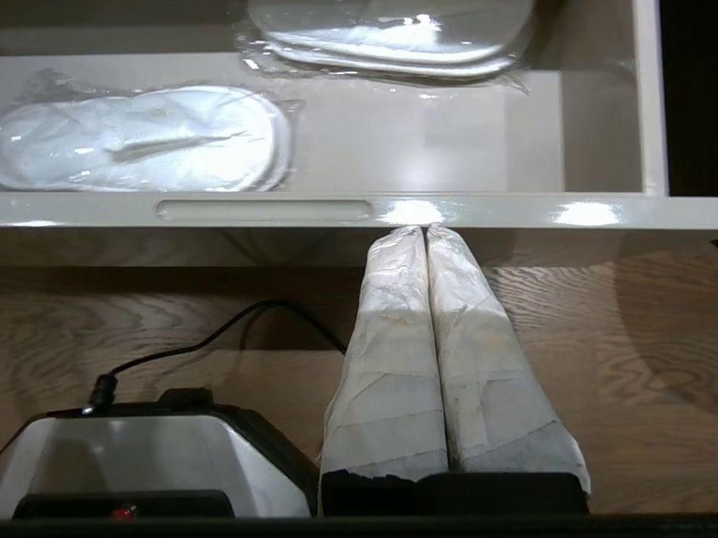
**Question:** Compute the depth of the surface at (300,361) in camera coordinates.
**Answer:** Seen from the camera, the surface at (300,361) lies at a depth of 0.85 m.

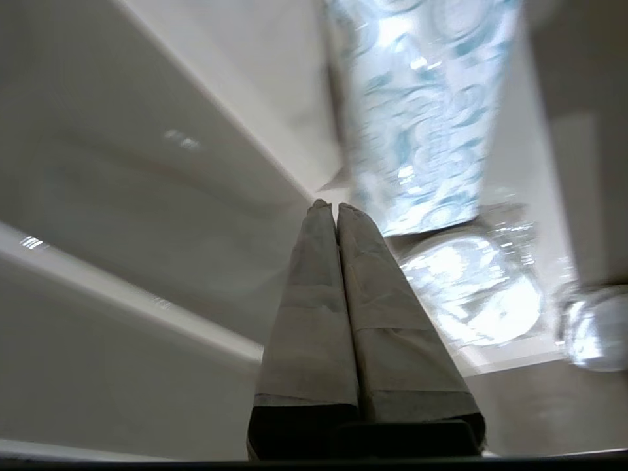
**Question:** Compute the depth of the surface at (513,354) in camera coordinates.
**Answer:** Seen from the camera, the surface at (513,354) lies at a depth of 0.79 m.

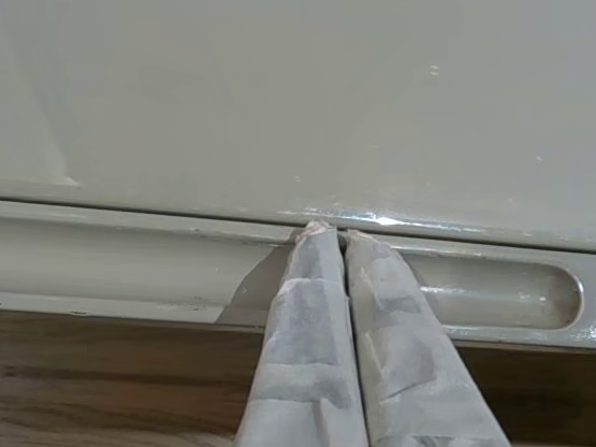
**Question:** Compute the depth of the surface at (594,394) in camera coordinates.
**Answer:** Seen from the camera, the surface at (594,394) lies at a depth of 0.78 m.

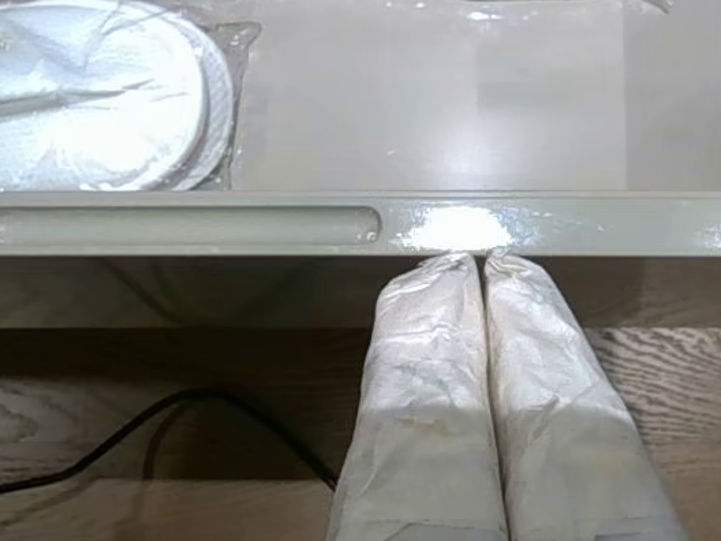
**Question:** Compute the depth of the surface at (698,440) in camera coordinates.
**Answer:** Seen from the camera, the surface at (698,440) lies at a depth of 0.82 m.

